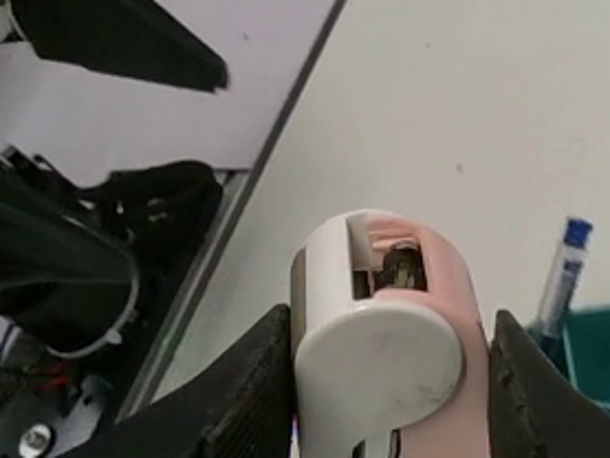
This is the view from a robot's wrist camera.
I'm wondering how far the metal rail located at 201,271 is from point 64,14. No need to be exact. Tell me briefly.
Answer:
Just about 9 inches.
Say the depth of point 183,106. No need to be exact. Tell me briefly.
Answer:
Approximately 24 inches.
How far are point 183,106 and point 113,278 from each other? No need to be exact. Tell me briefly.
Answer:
About 14 inches, straight-line.
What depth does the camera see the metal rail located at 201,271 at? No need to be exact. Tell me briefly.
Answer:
The depth is 20 inches.
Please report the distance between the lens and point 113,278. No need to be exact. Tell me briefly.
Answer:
11 inches, roughly.
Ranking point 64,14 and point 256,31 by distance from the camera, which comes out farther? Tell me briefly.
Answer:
Point 256,31 is farther.
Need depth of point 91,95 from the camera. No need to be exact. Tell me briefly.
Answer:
Approximately 27 inches.
